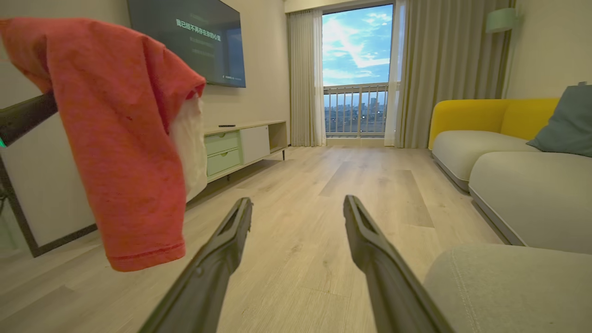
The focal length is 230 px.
Guess how far the low TV cabinet at pixel (x=240, y=143) is from the lens. (in feet)
Answer: 6.4 feet
Is the surface at (x=230, y=151) nearer the camera than the surface at (x=340, y=43) is?
Answer: yes
What depth would a depth sensor at the camera report for the surface at (x=282, y=136) in feet?
Answer: 9.3 feet
What's the camera depth reading for the surface at (x=470, y=92) in feet?
Answer: 10.2 feet
When you look at this picture and think about how far things are from the camera, which would you say is nearer, the surface at (x=432, y=134) or the surface at (x=377, y=105)?
Answer: the surface at (x=432, y=134)
How much distance lies between the surface at (x=432, y=134) and the surface at (x=470, y=92), point to point in feet?
Answer: 3.6 feet
How far off is the surface at (x=457, y=203) from whoever took this picture in feet?
Answer: 4.8 feet
